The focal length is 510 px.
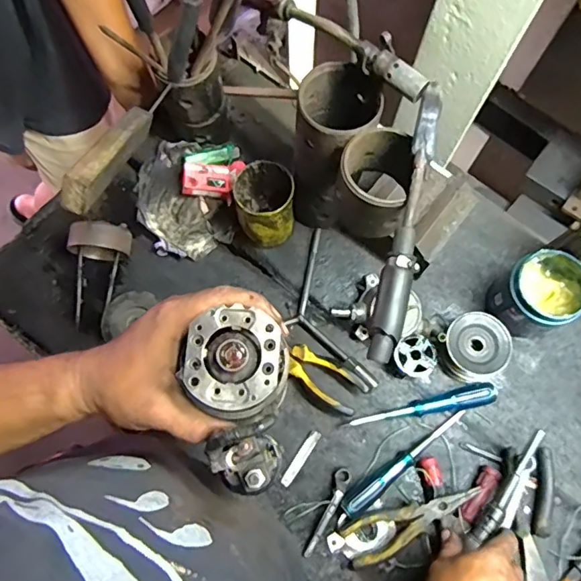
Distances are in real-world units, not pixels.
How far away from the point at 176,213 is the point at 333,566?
509 millimetres

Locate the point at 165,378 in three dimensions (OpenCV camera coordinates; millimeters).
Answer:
(-90, 63, 362)

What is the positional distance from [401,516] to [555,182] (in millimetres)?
687

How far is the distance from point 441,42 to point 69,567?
78.1 cm

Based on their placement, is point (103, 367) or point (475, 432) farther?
point (475, 432)

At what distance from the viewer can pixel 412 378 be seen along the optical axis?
2.212 ft

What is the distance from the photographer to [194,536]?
1.121ft

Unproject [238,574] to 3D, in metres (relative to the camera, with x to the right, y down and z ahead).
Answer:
(-0.035, 0.191, 0.341)

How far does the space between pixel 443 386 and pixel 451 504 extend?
146 mm

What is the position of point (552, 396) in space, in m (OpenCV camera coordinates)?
(0.344, 0.139, 0.664)

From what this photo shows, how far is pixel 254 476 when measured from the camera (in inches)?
14.65

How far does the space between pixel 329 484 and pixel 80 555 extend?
1.326 feet

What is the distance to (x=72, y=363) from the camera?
0.386m

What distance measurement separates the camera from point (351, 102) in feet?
1.950

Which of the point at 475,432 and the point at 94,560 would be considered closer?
the point at 94,560

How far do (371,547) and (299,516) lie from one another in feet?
0.307

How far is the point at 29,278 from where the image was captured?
26.82 inches

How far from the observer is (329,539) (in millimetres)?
618

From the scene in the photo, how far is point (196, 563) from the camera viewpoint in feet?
1.058

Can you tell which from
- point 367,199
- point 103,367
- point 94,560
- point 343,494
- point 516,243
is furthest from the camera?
point 516,243

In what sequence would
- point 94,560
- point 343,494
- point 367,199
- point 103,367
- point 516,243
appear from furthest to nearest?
point 516,243, point 343,494, point 367,199, point 103,367, point 94,560

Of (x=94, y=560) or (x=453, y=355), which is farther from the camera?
(x=453, y=355)

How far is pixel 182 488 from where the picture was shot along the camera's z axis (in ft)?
1.277
